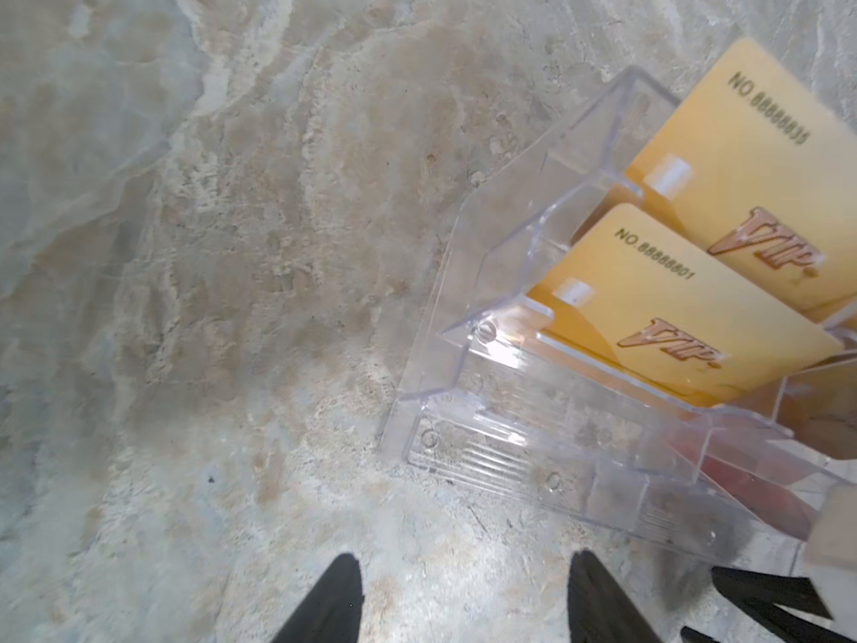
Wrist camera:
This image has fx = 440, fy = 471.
1. Does the ray from the fingers go within 1.3in of the credit card at (650, 304)?
no
